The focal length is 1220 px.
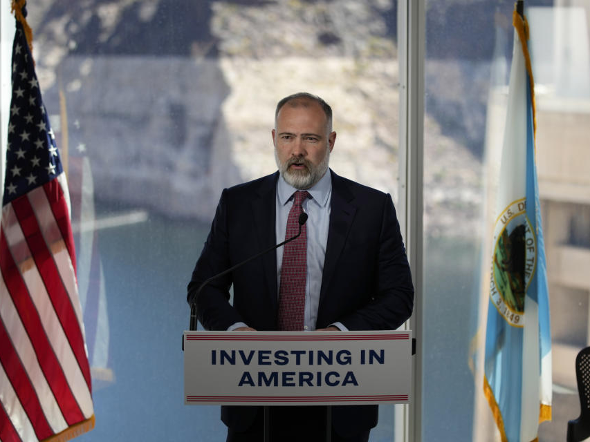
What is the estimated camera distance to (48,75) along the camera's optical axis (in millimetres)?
5725

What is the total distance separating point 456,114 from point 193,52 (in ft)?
4.20

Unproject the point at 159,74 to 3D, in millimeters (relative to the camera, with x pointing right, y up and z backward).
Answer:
(-642, 693, -5753)

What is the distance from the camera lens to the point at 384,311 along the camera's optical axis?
12.6 ft

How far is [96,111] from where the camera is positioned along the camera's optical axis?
5762mm

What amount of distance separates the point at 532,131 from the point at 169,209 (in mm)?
1774

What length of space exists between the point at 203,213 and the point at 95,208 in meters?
0.52

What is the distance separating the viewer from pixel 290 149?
13.3 ft

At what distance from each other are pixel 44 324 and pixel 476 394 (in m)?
2.16

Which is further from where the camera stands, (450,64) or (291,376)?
(450,64)

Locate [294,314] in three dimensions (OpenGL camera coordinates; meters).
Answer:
(0.00, -0.30, -3.94)

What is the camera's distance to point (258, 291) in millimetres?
3948

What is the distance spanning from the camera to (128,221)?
590cm

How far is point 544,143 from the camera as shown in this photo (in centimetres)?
571

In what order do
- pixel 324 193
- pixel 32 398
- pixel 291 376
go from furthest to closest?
pixel 32 398 > pixel 324 193 > pixel 291 376

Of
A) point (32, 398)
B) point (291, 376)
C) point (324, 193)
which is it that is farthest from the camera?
point (32, 398)

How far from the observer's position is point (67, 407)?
518 centimetres

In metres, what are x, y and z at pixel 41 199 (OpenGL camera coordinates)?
(-1.07, 0.09, -5.13)

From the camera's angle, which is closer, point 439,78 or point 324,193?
point 324,193

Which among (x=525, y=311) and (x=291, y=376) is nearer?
(x=291, y=376)

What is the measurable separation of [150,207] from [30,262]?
2.99 ft

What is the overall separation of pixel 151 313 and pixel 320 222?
2058mm

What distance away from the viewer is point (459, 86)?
18.8 feet
